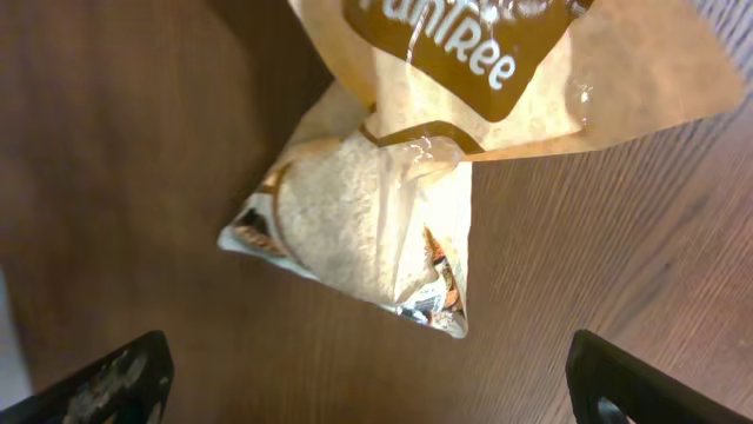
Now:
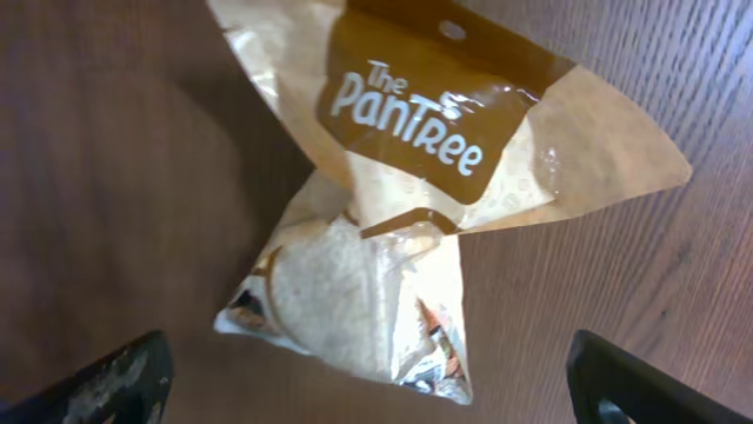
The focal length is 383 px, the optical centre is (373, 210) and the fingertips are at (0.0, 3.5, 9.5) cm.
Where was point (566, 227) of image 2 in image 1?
[584, 170]
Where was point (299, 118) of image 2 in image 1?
[321, 20]
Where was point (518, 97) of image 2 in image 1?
[563, 4]
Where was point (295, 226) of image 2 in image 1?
[307, 143]
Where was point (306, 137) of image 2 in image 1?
[326, 43]
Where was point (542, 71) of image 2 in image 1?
out of view
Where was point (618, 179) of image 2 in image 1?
[655, 107]
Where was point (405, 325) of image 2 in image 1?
[410, 253]
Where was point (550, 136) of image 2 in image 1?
[588, 56]
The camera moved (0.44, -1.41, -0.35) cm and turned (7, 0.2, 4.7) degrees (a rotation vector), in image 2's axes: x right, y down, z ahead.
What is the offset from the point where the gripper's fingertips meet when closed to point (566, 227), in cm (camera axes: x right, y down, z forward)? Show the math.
Match in image 1: (584, 170)
Lens distortion: small
Corrected for the turn = (584, 170) rotated by (-7, -0.2, -4.7) degrees = (579, 200)
Shift in y = 200 − 227 = -27 px
Pixels from centre = 200 − 210 = -10 px
Depth = (focal length × move down − pixels from centre × move ahead) / shift = (383 × (-1.41) − (-10) × (-0.35)) / (-27) = (-540.03 − 3.5) / (-27) = -543.53 / (-27) = 20.1 cm
Right of the camera = (x − centre x) × depth / focal length = (566 − 373) × 20.1 / 383 = 10.1 cm
Down from the camera = (y − centre y) × depth / focal length = (227 − 210) × 20.1 / 383 = 0.9 cm
Offset = (right, down, depth) − fingertips = (10.1, 0.9, 20.1) − (0.0, 3.5, 9.5) = (10.1, -2.6, 10.6) cm
Would closing now pinch that exact spot? no
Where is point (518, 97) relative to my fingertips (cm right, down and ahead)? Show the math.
Match in image 1: (563, 4)
Lens distortion: small
Corrected for the turn = (563, 4) rotated by (-7, -0.2, -4.7) degrees = (536, 48)
Shift in y = 48 − 97 = -49 px
Pixels from centre = 48 − 210 = -162 px
Depth = (focal length × move down − pixels from centre × move ahead) / shift = (383 × (-1.41) − (-162) × (-0.35)) / (-49) = (-540.03 − 56.7) / (-49) = -596.73 / (-49) = 12.2 cm
Right of the camera = (x − centre x) × depth / focal length = (518 − 373) × 12.2 / 383 = 4.6 cm
Down from the camera = (y − centre y) × depth / focal length = (97 − 210) × 12.2 / 383 = -3.6 cm
Offset = (right, down, depth) − fingertips = (4.6, -3.6, 12.2) − (0.0, 3.5, 9.5) = (4.6, -7.1, 2.7) cm
Would closing now pinch that exact spot? no
